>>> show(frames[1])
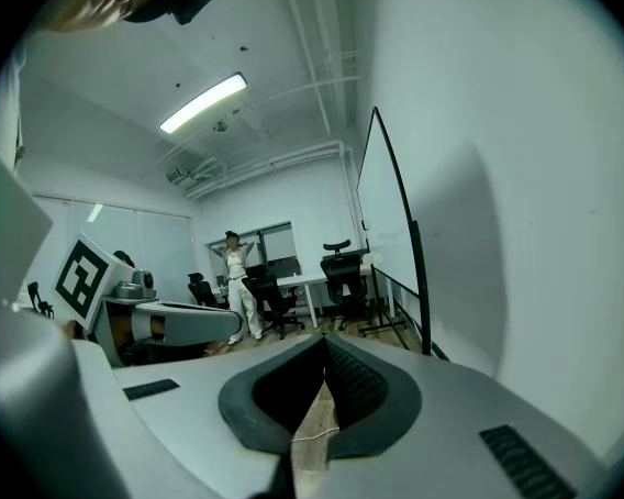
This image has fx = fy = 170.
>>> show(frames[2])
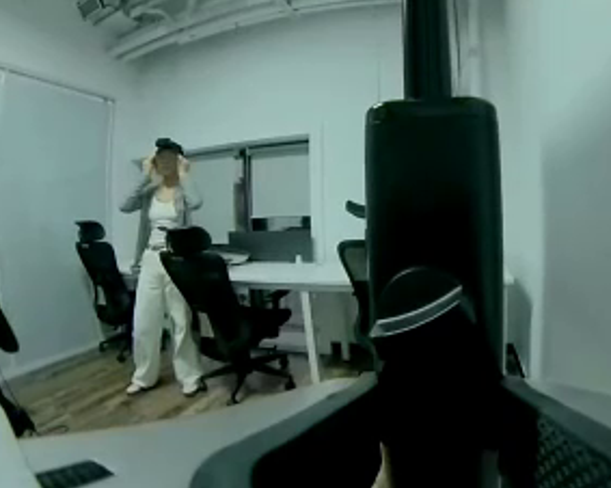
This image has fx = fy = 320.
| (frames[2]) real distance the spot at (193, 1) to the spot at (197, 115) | 1.05 metres. |
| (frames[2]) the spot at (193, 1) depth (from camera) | 2.65 metres. |
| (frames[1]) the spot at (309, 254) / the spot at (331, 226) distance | 0.63 metres. |
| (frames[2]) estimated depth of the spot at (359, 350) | 2.53 metres. |
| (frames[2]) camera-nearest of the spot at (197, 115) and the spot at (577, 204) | The spot at (577, 204). |
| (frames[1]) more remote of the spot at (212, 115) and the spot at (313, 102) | The spot at (313, 102). |
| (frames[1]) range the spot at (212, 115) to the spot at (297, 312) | 3.45 metres. |
